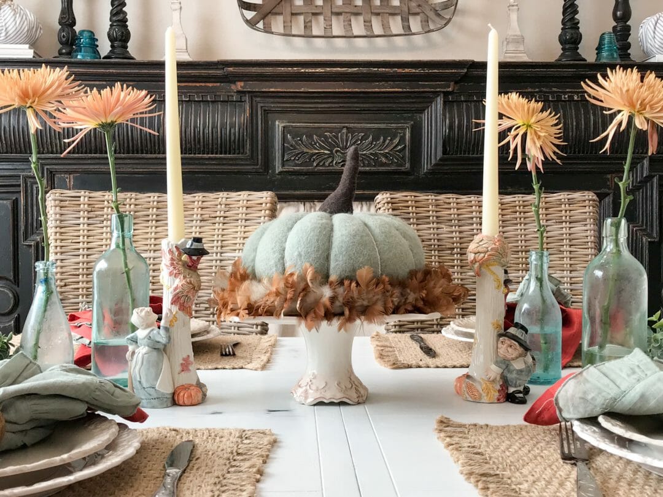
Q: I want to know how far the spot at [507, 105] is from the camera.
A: 50.1 in
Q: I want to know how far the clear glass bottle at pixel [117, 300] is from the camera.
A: 48.7 in
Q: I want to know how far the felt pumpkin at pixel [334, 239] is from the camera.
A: 44.5 in
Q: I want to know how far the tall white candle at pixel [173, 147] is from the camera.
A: 48.2 in
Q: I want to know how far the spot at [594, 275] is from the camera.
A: 48.3 in
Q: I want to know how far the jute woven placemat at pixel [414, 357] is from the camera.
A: 57.2 in
